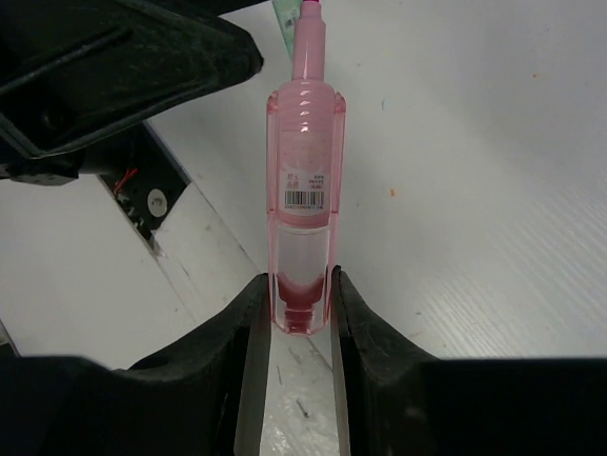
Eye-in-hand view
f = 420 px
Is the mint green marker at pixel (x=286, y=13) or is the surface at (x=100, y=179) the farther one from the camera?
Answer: The surface at (x=100, y=179).
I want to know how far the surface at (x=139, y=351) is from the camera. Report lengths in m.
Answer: 0.508 m.
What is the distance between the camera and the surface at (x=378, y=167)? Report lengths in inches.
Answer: 12.1 in.
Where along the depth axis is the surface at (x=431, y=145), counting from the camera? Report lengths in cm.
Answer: 28.4 cm.
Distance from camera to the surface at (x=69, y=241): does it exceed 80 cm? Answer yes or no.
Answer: No.
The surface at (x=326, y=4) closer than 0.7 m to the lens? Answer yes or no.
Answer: Yes.
